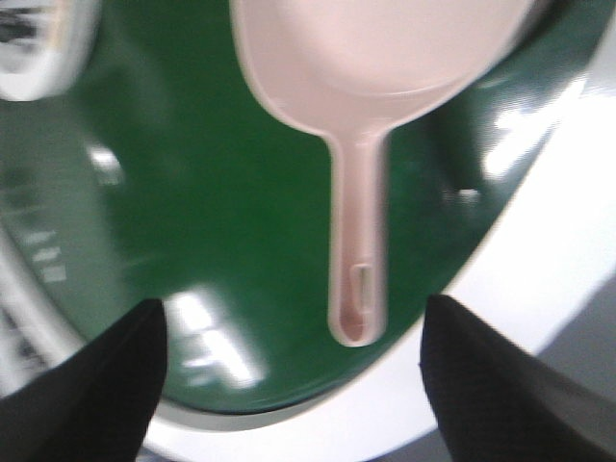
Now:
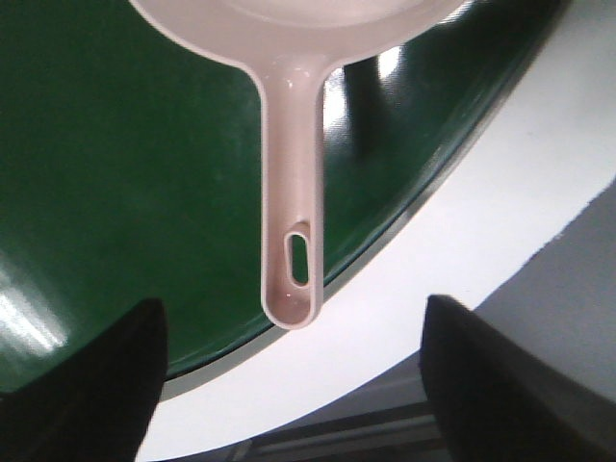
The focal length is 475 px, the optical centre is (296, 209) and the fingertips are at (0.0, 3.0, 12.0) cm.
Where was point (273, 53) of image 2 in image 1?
[351, 121]
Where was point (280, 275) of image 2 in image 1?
[352, 300]
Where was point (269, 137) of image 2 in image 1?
[344, 188]
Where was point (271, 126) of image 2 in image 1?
[346, 180]
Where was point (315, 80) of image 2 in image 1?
[377, 140]
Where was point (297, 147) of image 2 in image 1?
[365, 195]
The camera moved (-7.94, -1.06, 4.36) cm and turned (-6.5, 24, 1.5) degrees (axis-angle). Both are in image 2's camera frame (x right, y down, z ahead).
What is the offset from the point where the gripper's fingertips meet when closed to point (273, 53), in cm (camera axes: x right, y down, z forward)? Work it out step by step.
Match in image 1: (351, 121)
Lens distortion: small
Without the rotation = (351, 121) rotated by (6.5, -24, -1.5) degrees = (142, 59)
Parallax in x = 142 - 273 = -131 px
Pixels from centre = 142 - 296 = -154 px
Depth = (focal length * move right - pixels from centre * move ahead) / parallax = (475 * (-7.94) - (-154) * 4.36) / (-131) = (-3771.5 - (-671.44)) / (-131) = -3100.06 / (-131) = 23.7 cm
Right of the camera = (x - centre x) * depth / focal length = (273 - 296) * 23.7 / 475 = -1.1 cm
Down from the camera = (y - centre y) * depth / focal length = (53 - 209) * 23.7 / 475 = -7.8 cm
From the fingertips = (right, down, depth) - fingertips = (-1.1, -7.8, 23.7) - (0.0, 3.0, 12.0) = (-1.1, -10.8, 11.7) cm
If I closed now, would that point be between the fingertips? no
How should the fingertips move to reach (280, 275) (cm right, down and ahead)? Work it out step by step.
Match in image 1: (352, 300)
Lens distortion: small
Without the rotation = (352, 300) rotated by (6.5, -24, -1.5) degrees = (151, 248)
Parallax in x = 151 - 280 = -129 px
Pixels from centre = 151 - 296 = -145 px
Depth = (focal length * move right - pixels from centre * move ahead) / parallax = (475 * (-7.94) - (-145) * 4.36) / (-129) = (-3771.5 - (-632.2)) / (-129) = -3139.3 / (-129) = 24.3 cm
Right of the camera = (x - centre x) * depth / focal length = (280 - 296) * 24.3 / 475 = -0.8 cm
Down from the camera = (y - centre y) * depth / focal length = (275 - 209) * 24.3 / 475 = 3.4 cm
From the fingertips = (right, down, depth) - fingertips = (-0.8, 3.4, 24.3) - (0.0, 3.0, 12.0) = (-0.8, 0.4, 12.3) cm
If I closed now, would that point be between the fingertips? no
